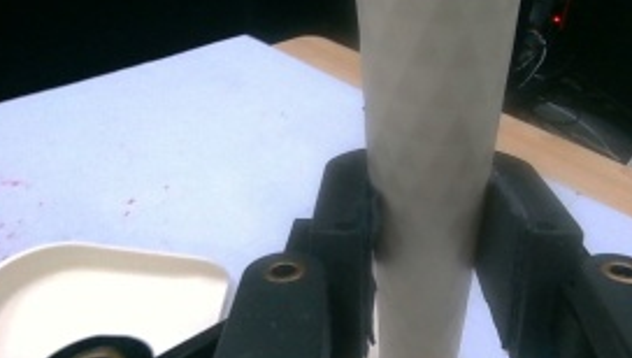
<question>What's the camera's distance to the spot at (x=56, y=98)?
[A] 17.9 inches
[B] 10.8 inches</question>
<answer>[A] 17.9 inches</answer>
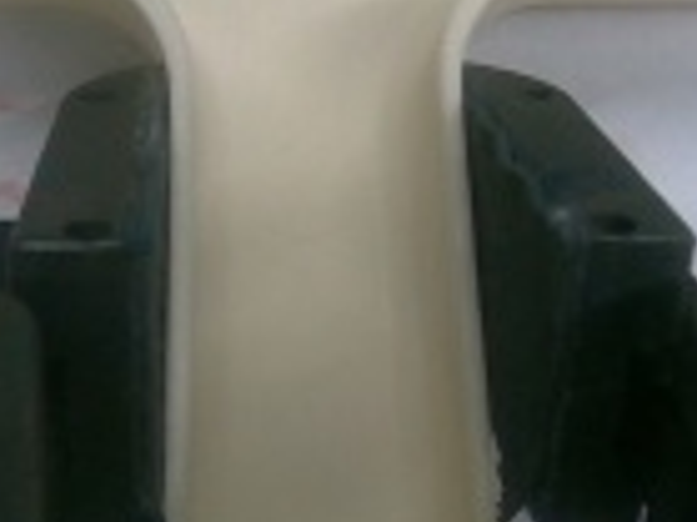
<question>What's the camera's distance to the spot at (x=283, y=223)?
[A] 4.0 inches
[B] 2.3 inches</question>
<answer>[A] 4.0 inches</answer>
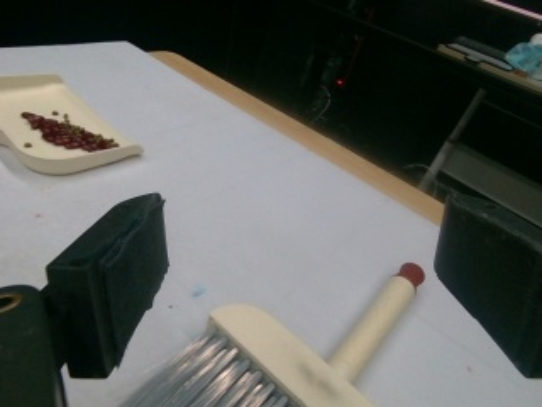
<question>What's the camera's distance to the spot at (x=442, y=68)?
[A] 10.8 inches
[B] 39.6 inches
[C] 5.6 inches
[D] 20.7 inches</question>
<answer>[B] 39.6 inches</answer>
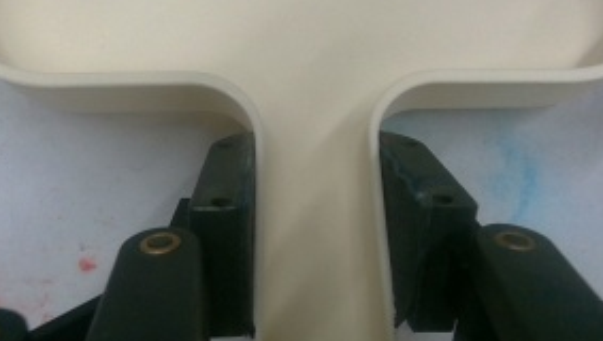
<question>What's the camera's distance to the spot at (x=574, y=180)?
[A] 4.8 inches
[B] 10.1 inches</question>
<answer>[A] 4.8 inches</answer>
